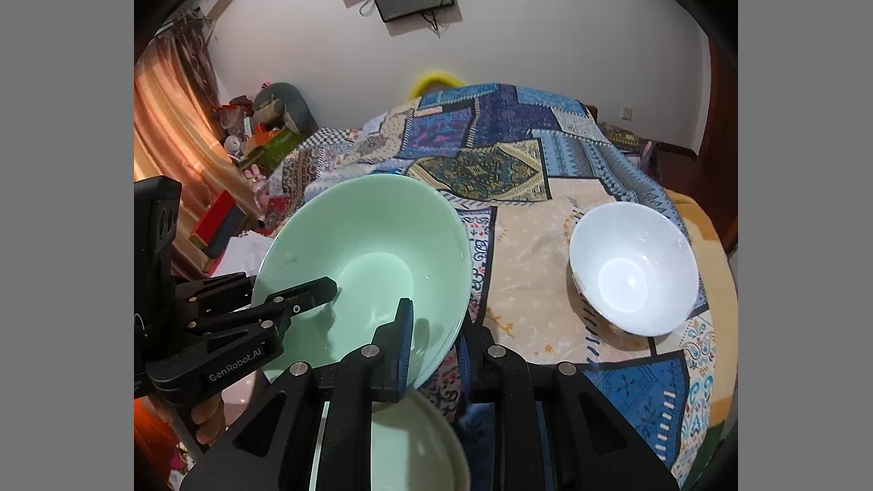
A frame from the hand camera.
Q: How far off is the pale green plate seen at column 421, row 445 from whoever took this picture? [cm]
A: ~12 cm
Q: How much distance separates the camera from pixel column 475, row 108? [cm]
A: ~54 cm
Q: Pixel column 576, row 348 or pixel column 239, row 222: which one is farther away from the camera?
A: pixel column 239, row 222
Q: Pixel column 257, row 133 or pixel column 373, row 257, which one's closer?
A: pixel column 373, row 257
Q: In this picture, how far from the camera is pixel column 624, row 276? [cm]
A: ~18 cm
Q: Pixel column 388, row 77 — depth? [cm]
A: ~112 cm
